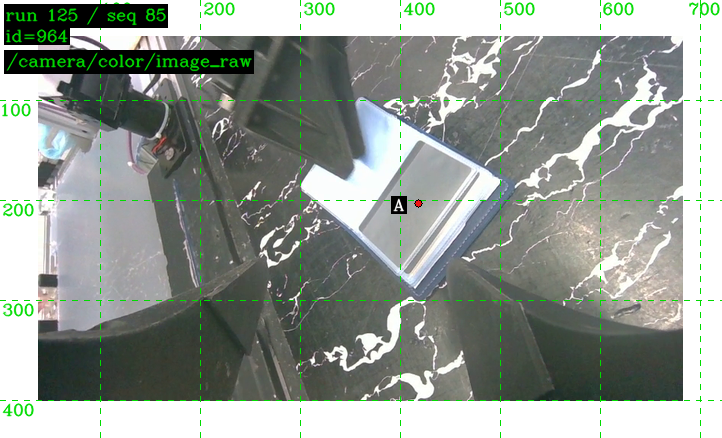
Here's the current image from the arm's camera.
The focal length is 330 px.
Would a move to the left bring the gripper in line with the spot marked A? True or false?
false
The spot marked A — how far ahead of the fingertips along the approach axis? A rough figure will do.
8 centimetres
